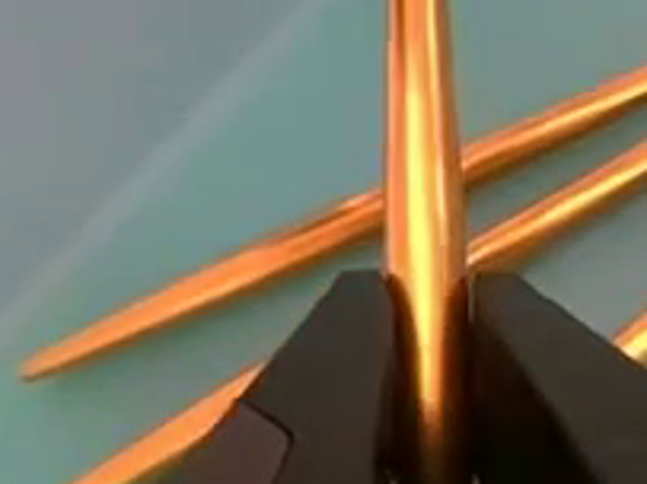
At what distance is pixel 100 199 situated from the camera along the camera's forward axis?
22.2 cm

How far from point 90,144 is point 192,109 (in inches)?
1.00

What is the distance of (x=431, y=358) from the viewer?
0.098m

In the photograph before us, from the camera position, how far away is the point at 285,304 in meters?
0.191

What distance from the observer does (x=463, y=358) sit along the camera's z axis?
0.099 m

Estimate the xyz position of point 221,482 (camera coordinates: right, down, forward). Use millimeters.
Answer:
(-6, 15, 65)

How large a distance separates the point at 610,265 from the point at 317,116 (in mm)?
67

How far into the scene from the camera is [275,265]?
7.57 inches

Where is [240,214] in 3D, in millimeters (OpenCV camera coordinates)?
(-16, -6, 205)

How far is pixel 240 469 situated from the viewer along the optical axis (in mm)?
67

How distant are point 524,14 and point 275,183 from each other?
58 mm

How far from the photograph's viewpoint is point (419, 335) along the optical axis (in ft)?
0.331

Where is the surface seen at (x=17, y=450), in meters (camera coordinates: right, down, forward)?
(-0.059, 0.040, 0.204)

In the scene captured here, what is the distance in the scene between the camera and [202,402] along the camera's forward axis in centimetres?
19.0

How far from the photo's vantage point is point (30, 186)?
23.2cm

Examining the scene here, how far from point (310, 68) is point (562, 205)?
65 millimetres
